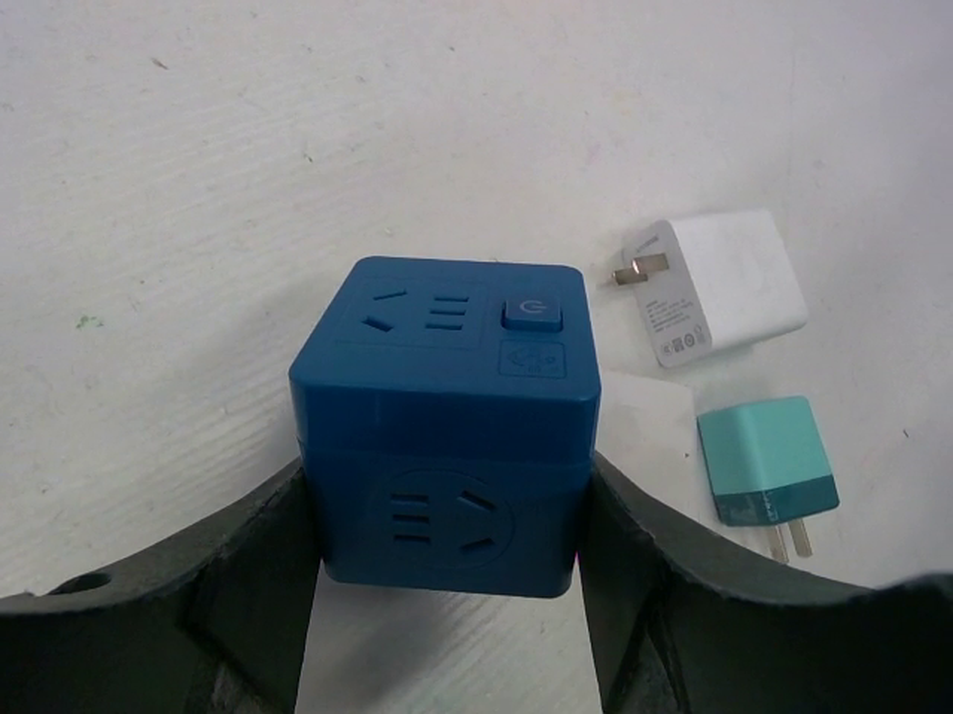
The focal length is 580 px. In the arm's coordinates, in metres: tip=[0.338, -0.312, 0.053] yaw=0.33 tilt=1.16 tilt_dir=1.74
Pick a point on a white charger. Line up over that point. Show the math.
White charger: at (712, 278)
Spot straight below the gripper: (454, 457)
Offset right in the image ≈ 0.103 m
Offset up in the image ≈ 0.072 m
Image right, in the arm's axes = (cos(yaw), sin(yaw)) = (cos(0.33), sin(0.33)) = (0.946, 0.324)
Image up, in the arm's axes = (-sin(yaw), cos(yaw)) = (-0.324, 0.946)
Move = offset right × image right + offset up × image up = 0.103 × (0.946, 0.324) + 0.072 × (-0.324, 0.946) = (0.074, 0.101) m
New position = tip + move = (0.338, -0.312) + (0.074, 0.101) = (0.412, -0.211) m
Length of the move = √(0.074² + 0.101²) = 0.125 m
Lined up to begin with (within 0.02 m)? 0.125 ≥ 0.02, so no
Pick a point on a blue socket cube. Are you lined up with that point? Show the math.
Blue socket cube: at (444, 375)
Spot straight below the gripper: (454, 457)
Offset right in the image ≈ -0.016 m
Offset up in the image ≈ 0.010 m
Image right, in the arm's axes = (cos(yaw), sin(yaw)) = (cos(0.33), sin(0.33)) = (0.946, 0.324)
Image up, in the arm's axes = (-sin(yaw), cos(yaw)) = (-0.324, 0.946)
Move = offset right × image right + offset up × image up = -0.016 × (0.946, 0.324) + 0.010 × (-0.324, 0.946) = (-0.018, 0.004) m
New position = tip + move = (0.338, -0.312) + (-0.018, 0.004) = (0.320, -0.308) m
Length of the move = √((-0.018)² + 0.004²) = 0.018 m
Lined up (within 0.02 m)? 0.018 < 0.02, so yes
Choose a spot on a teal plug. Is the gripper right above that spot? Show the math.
Teal plug: at (766, 457)
Spot straight below the gripper: (454, 457)
Offset right in the image ≈ 0.125 m
Offset up in the image ≈ 0.008 m
Image right, in the arm's axes = (cos(yaw), sin(yaw)) = (cos(0.33), sin(0.33)) = (0.946, 0.324)
Image up, in the arm's axes = (-sin(yaw), cos(yaw)) = (-0.324, 0.946)
Move = offset right × image right + offset up × image up = 0.125 × (0.946, 0.324) + 0.008 × (-0.324, 0.946) = (0.116, 0.048) m
New position = tip + move = (0.338, -0.312) + (0.116, 0.048) = (0.454, -0.264) m
Length of the move = √(0.116² + 0.048²) = 0.126 m
Lined up (within 0.02 m)? 0.126 ≥ 0.02, so no
